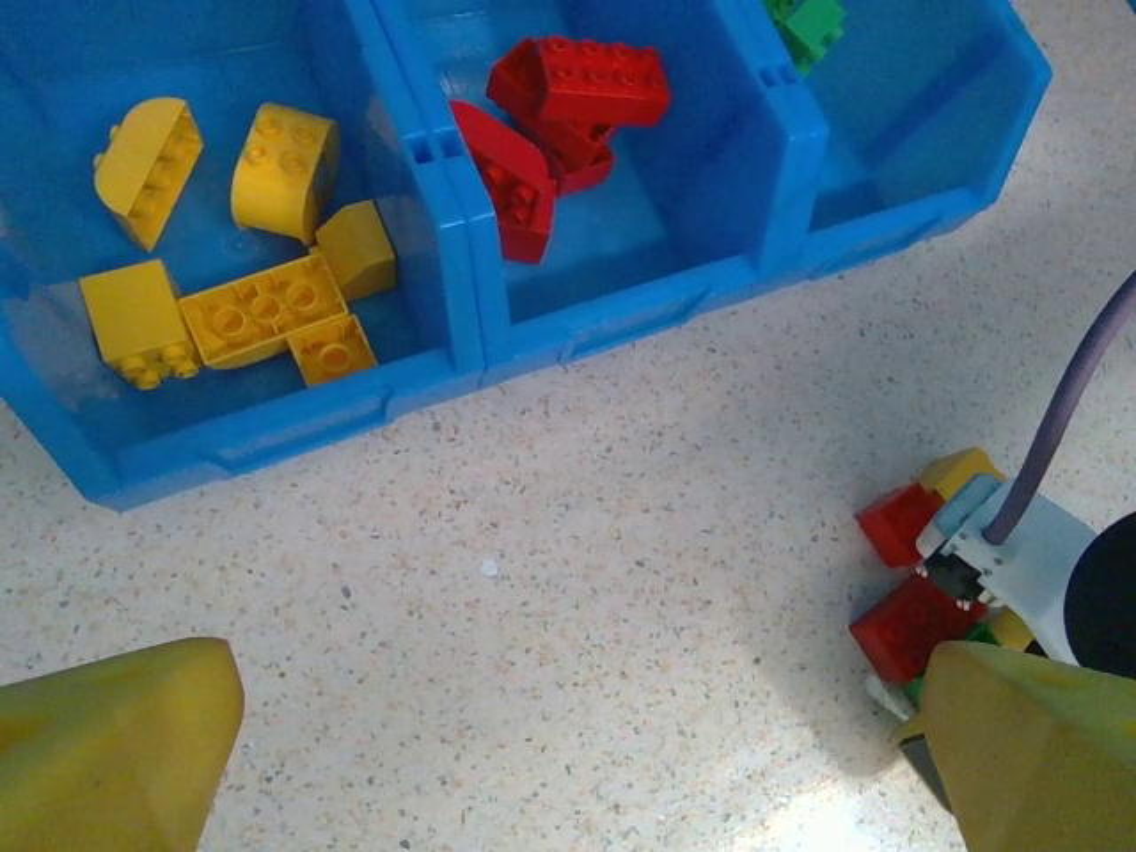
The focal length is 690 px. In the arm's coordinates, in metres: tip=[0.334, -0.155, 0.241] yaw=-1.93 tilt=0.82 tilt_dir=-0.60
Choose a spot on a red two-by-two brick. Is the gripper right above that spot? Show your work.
Red two-by-two brick: pixel (510, 164)
Spot straight below the gripper: (448, 660)
Offset right in the picture ≈ 0.009 m
Offset up in the picture ≈ 0.207 m
Picture right, in the arm's axes = (cos(yaw), sin(yaw)) = (cos(-1.93), sin(-1.93)) = (-0.352, -0.936)
Picture up, in the arm's axes = (-sin(yaw), cos(yaw)) = (0.936, -0.352)
Move = offset right × picture right + offset up × picture up = 0.009 × (-0.352, -0.936) + 0.207 × (0.936, -0.352) = (0.191, -0.081) m
New position = tip + move = (0.334, -0.155) + (0.191, -0.081) = (0.525, -0.236) m
Length of the move = √(0.191² + (-0.081)²) = 0.207 m
Lined up (within 0.02 m)? 0.207 ≥ 0.02, so no
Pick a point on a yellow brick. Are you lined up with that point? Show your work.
Yellow brick: pixel (132, 300)
Spot straight below the gripper: (448, 660)
Offset right in the picture ≈ -0.140 m
Offset up in the picture ≈ 0.139 m
Picture right, in the arm's axes = (cos(yaw), sin(yaw)) = (cos(-1.93), sin(-1.93)) = (-0.352, -0.936)
Picture up, in the arm's axes = (-sin(yaw), cos(yaw)) = (0.936, -0.352)
Move = offset right × picture right + offset up × picture up = -0.140 × (-0.352, -0.936) + 0.139 × (0.936, -0.352) = (0.179, 0.082) m
New position = tip + move = (0.334, -0.155) + (0.179, 0.082) = (0.513, -0.073) m
Length of the move = √(0.179² + 0.082²) = 0.197 m
Lined up (within 0.02 m)? 0.197 ≥ 0.02, so no
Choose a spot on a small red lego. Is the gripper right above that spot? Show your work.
Small red lego: pixel (597, 84)
Spot straight below the gripper: (448, 660)
Offset right in the picture ≈ 0.046 m
Offset up in the picture ≈ 0.255 m
Picture right, in the arm's axes = (cos(yaw), sin(yaw)) = (cos(-1.93), sin(-1.93)) = (-0.352, -0.936)
Picture up, in the arm's axes = (-sin(yaw), cos(yaw)) = (0.936, -0.352)
Move = offset right × picture right + offset up × picture up = 0.046 × (-0.352, -0.936) + 0.255 × (0.936, -0.352) = (0.222, -0.133) m
New position = tip + move = (0.334, -0.155) + (0.222, -0.133) = (0.556, -0.288) m
Length of the move = √(0.222² + (-0.133)²) = 0.259 m
Lined up (within 0.02 m)? 0.259 ≥ 0.02, so no
